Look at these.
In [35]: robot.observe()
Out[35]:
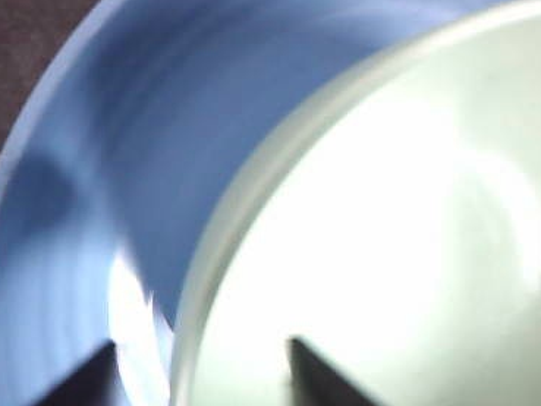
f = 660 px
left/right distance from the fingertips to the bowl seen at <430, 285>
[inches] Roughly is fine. 2 in right
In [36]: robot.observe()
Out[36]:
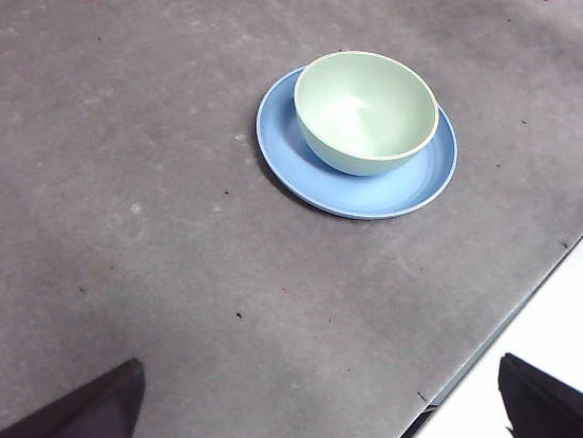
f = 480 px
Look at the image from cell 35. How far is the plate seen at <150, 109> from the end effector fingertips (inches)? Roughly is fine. 2 in
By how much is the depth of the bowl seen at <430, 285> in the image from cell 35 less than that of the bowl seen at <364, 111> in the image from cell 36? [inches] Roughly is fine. 14 in
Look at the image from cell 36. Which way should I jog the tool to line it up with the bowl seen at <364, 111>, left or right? right
